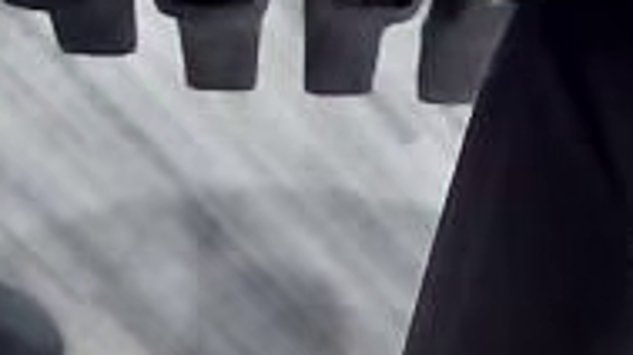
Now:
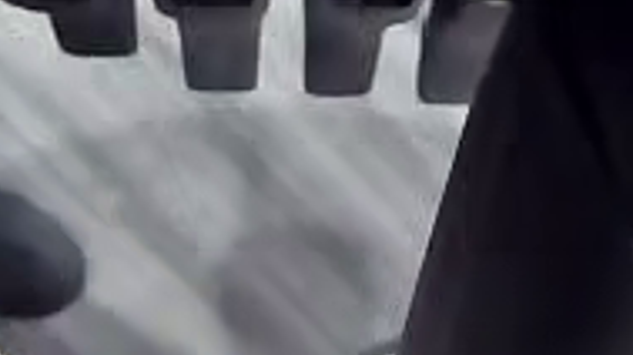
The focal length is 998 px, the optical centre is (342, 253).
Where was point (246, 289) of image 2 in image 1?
out of view
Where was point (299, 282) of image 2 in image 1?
out of view
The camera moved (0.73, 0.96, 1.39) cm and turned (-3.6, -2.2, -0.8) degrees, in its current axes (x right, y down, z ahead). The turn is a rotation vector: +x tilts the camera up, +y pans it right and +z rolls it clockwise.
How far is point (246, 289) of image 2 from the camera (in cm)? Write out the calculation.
In image 1: out of view, so can't triangulate
Estimated depth: about 64.6 cm
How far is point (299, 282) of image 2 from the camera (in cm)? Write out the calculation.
In image 1: out of view, so can't triangulate
Estimated depth: about 65.8 cm
